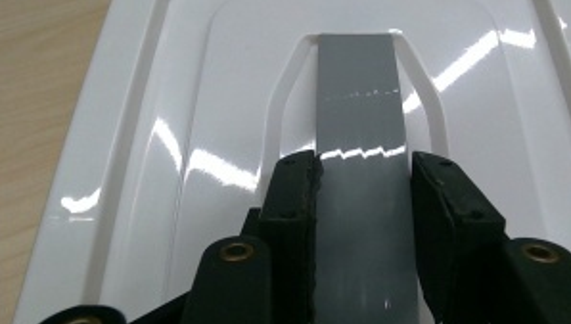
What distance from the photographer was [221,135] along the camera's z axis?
0.387 ft

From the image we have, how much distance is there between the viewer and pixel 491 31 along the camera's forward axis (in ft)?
0.426

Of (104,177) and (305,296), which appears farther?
(104,177)

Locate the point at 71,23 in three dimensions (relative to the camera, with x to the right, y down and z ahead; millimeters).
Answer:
(-135, -88, 280)

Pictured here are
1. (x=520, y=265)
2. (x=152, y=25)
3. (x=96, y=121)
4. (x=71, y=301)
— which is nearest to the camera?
(x=520, y=265)

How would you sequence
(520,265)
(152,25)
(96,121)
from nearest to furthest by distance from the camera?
1. (520,265)
2. (96,121)
3. (152,25)

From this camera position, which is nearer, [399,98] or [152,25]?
[399,98]

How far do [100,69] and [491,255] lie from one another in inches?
4.65

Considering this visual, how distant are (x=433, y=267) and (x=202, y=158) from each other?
0.217ft

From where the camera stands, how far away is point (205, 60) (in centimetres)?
13.5

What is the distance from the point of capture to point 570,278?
0.190 feet

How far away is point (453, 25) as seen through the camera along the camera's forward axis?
132 millimetres

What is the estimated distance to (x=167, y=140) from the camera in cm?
12.0

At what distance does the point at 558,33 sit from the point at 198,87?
0.369 ft

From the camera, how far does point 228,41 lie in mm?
139

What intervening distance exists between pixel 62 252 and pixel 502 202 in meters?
0.106

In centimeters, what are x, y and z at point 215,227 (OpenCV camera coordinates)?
(-1.7, 1.6, 10.3)

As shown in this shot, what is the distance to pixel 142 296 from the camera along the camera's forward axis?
0.099 metres

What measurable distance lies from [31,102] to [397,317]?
244 millimetres

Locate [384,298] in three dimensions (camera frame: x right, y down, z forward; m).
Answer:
(0.021, 0.028, 0.085)

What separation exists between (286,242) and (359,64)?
0.062 meters

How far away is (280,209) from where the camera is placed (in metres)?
0.076
